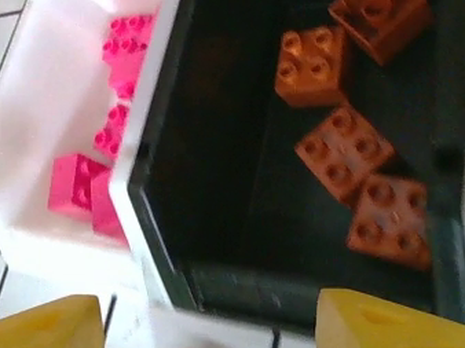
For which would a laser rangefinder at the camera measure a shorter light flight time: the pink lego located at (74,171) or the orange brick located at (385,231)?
the orange brick
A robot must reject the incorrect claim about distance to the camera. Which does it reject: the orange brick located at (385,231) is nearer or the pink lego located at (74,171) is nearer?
the pink lego is nearer
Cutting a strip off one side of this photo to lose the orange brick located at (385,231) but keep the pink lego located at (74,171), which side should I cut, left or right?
right
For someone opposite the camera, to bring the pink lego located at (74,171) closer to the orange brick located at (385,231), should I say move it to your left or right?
left
